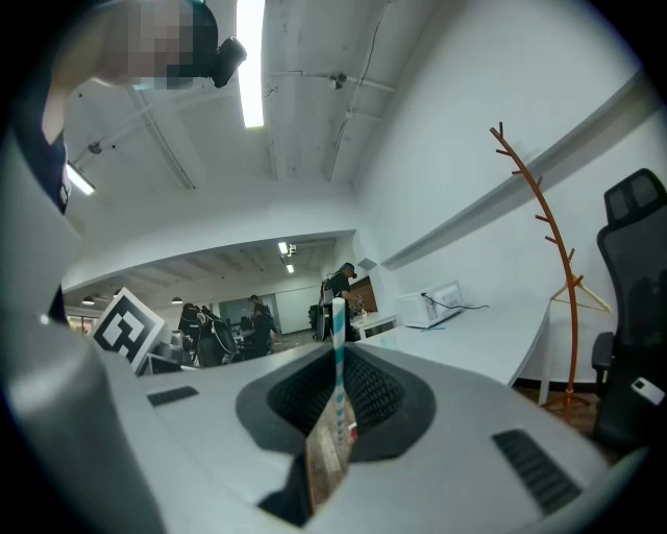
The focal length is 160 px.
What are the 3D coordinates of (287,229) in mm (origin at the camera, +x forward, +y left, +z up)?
(2213, 737, 534)

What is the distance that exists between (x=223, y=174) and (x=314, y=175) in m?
1.609

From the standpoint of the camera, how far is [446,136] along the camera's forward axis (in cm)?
87.4

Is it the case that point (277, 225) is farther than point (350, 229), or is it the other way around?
point (350, 229)

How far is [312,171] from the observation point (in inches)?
100.03

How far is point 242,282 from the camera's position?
5465mm

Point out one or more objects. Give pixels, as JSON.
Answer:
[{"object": "white-and-teal striped straw", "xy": [337, 348]}]

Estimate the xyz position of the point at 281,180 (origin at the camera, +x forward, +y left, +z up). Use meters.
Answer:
(2.414, 0.949, 1.460)

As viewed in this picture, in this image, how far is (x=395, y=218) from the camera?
1.754 meters

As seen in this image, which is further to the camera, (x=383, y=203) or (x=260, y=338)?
(x=260, y=338)

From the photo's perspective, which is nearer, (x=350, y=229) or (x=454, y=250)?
(x=454, y=250)

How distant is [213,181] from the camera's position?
213.7 cm

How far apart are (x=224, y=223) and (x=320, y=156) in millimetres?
1851

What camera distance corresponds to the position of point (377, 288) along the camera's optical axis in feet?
7.893

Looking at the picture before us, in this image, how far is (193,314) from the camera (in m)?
1.519

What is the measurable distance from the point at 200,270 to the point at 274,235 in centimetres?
543.6

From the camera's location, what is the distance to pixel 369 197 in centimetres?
222.9

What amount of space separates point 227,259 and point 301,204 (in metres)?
4.418
